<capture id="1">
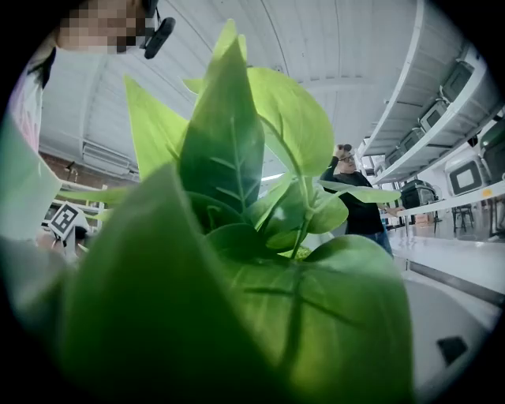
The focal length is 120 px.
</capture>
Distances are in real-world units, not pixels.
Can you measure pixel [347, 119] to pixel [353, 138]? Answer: 81 cm
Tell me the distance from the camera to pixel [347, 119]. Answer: 187 cm
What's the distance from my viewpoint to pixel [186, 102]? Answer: 148 cm
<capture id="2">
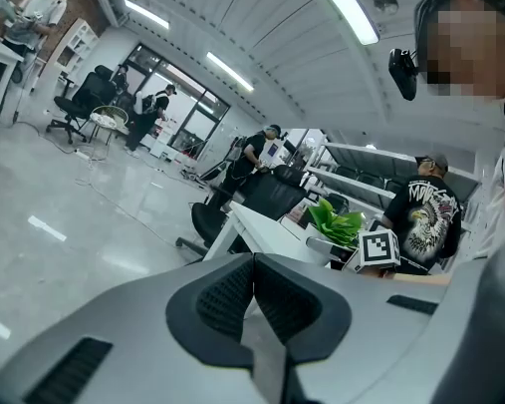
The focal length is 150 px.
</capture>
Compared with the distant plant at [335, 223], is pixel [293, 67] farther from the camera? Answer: yes
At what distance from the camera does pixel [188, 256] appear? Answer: 140 cm
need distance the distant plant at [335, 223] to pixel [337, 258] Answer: 9 cm
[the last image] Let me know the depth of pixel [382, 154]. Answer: 135 cm
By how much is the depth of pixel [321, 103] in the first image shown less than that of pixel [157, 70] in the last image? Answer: 141 cm
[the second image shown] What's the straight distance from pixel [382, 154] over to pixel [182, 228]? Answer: 252 cm
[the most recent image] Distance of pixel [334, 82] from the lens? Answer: 191 cm
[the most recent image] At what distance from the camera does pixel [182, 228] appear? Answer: 178 cm
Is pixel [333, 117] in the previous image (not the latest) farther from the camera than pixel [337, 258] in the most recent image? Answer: yes
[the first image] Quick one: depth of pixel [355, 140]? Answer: 242 cm
